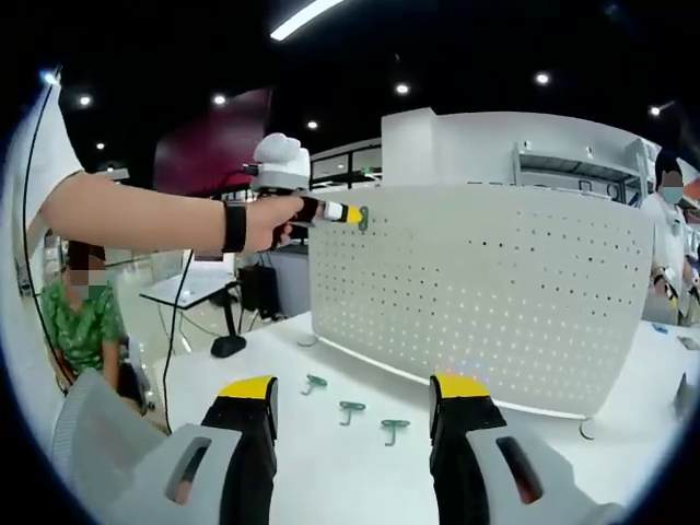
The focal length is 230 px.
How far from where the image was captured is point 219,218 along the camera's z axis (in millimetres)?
208

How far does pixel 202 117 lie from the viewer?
556mm

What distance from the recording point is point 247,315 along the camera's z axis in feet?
8.414

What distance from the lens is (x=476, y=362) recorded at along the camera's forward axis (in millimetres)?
338

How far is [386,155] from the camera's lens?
268.5cm

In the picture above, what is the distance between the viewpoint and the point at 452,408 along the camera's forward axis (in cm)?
7.2

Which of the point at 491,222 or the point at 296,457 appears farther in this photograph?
the point at 491,222

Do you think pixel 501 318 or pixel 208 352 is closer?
pixel 501 318

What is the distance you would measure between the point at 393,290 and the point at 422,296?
6.0cm

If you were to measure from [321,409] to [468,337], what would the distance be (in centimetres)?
27.8

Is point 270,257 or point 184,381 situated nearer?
point 184,381

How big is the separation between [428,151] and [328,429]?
109.61 inches

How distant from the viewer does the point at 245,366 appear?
1.452 feet

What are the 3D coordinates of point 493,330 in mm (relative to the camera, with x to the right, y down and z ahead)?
(225, 97, 314)

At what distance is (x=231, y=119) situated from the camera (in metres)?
0.547

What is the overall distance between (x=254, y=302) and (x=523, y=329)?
2.736 metres

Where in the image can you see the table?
[328,469]

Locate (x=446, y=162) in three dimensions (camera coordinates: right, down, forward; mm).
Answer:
(1147, -1331, 2459)
